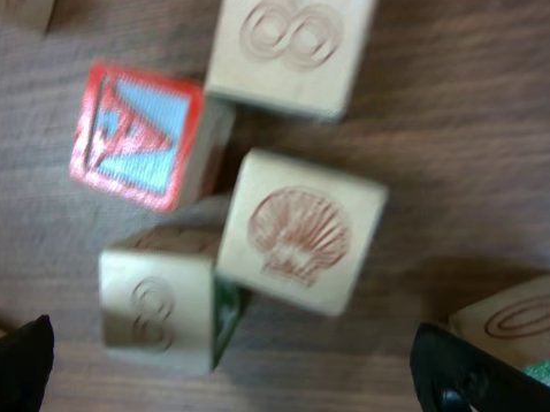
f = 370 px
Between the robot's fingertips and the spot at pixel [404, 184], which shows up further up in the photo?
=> the spot at pixel [404, 184]
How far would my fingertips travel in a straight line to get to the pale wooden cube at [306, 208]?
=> approx. 40 millimetres
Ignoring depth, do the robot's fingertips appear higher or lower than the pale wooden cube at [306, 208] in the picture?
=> lower
